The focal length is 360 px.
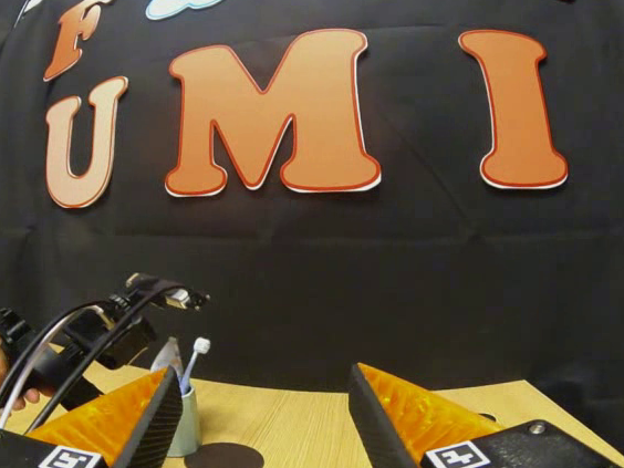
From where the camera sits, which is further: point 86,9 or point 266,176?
point 86,9

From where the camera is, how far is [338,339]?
0.531 metres

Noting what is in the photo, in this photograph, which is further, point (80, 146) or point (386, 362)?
point (80, 146)

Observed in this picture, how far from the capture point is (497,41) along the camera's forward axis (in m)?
0.424

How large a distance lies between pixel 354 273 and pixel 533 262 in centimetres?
27.5

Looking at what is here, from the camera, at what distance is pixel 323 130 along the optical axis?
503mm

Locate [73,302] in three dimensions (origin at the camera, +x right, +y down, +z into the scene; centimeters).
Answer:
(-52.0, 18.2, 64.2)

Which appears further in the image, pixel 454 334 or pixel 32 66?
pixel 32 66

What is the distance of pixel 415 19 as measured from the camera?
462 millimetres

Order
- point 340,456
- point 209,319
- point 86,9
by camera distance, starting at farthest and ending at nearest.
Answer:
point 86,9 → point 209,319 → point 340,456

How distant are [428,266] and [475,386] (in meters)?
0.263

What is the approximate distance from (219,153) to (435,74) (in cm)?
37.1

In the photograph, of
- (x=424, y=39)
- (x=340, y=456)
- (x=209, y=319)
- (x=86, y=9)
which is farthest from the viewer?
(x=86, y=9)

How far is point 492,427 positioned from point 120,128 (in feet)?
2.398

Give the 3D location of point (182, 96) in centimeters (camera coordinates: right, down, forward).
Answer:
(-22.6, -28.0, 55.9)

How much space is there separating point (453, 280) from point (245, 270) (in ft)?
1.045

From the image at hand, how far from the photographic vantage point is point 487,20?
1.404ft

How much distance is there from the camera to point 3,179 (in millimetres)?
655

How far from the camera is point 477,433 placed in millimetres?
85

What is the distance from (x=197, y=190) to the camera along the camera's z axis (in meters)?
0.557

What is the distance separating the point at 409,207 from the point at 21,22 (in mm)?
1301

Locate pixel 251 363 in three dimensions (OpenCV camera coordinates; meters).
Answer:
(-0.096, 0.253, 0.564)

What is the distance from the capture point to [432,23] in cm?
45.5
